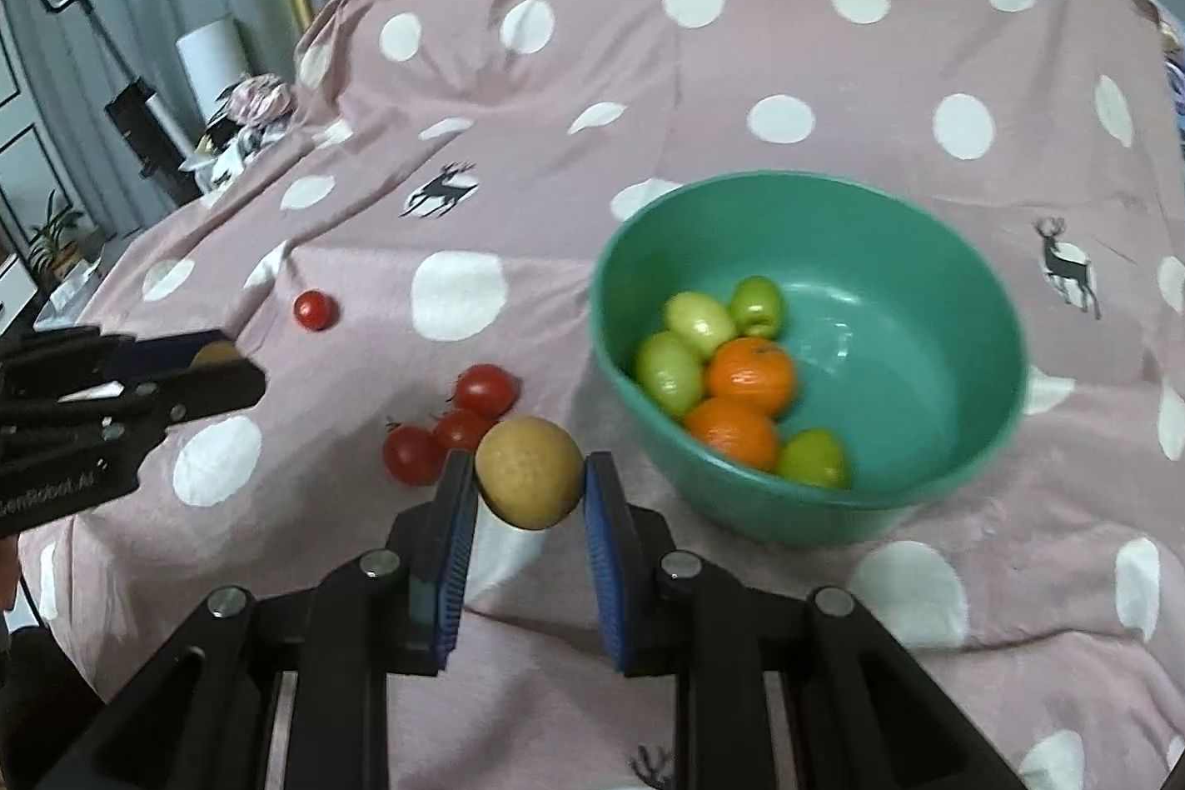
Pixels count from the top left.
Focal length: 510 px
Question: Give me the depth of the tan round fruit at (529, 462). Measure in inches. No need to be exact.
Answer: 4 inches from the camera.

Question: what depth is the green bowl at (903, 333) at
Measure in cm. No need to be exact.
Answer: 24 centimetres from the camera.

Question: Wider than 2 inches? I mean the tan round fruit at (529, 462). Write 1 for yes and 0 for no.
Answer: 0

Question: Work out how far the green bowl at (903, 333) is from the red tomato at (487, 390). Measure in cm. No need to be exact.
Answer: They're about 24 centimetres apart.

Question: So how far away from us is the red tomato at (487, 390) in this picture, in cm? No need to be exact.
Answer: It's roughly 26 centimetres from the lens.

